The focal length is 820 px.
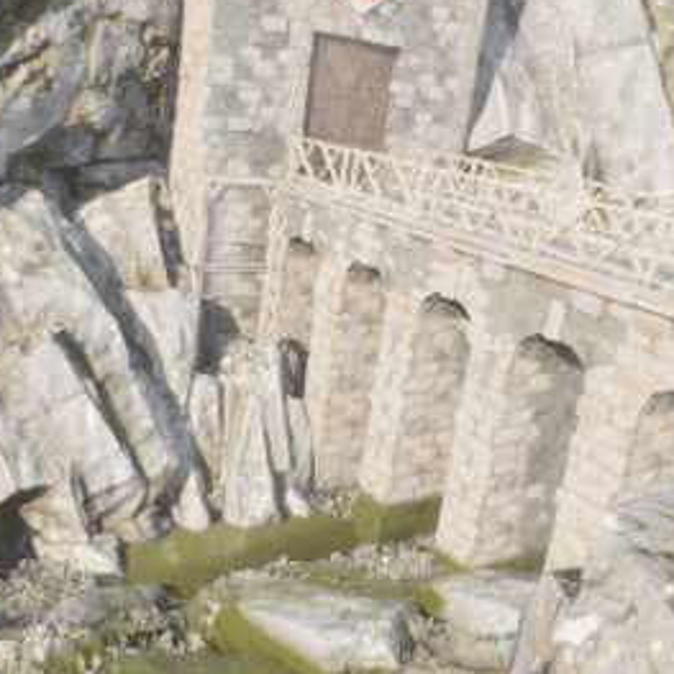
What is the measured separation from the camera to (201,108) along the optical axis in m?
21.5

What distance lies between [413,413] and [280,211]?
7.36 metres

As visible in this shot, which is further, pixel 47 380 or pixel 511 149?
pixel 511 149

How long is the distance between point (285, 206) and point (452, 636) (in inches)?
495

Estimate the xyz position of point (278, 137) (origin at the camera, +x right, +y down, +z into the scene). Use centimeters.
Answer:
(-164, -548, 2272)

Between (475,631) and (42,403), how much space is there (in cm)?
1059

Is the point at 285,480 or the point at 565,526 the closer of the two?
the point at 565,526

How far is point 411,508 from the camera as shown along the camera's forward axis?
20.6 meters

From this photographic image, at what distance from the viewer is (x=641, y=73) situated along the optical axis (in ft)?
92.5

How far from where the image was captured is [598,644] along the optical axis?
423 centimetres

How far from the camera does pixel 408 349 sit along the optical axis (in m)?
18.9

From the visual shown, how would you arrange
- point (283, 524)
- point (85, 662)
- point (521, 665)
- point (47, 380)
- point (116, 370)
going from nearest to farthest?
point (521, 665), point (85, 662), point (47, 380), point (116, 370), point (283, 524)

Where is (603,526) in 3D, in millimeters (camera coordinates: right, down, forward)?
(1581, 1132, 4861)

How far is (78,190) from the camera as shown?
22032 millimetres

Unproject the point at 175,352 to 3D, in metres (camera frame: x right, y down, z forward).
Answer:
(-4.18, 0.42, 21.12)

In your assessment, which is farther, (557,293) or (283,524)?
(283,524)

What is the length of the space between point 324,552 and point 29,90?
13.0 meters

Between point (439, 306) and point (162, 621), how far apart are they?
9.07 meters

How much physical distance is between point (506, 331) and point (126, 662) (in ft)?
30.9

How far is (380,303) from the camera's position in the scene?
21.9m

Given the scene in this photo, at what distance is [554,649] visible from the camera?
176 inches

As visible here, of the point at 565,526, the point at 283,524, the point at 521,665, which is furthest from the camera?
the point at 283,524

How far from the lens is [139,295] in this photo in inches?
824
